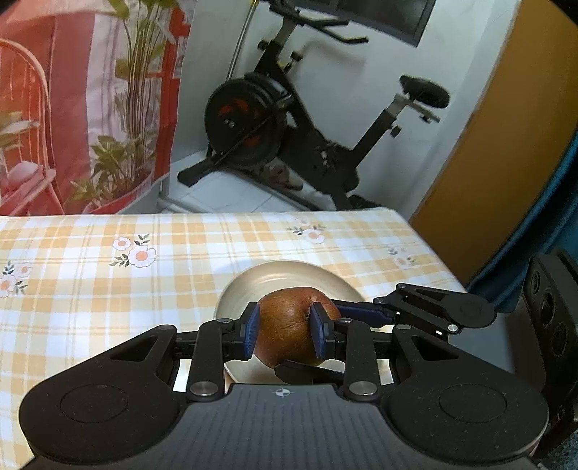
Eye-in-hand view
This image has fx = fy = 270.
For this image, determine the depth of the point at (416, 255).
19.3 inches
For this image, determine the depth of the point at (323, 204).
57.7 inches
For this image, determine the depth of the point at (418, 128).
44.1 inches
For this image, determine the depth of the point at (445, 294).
7.3 inches
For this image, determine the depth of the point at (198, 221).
15.9 inches
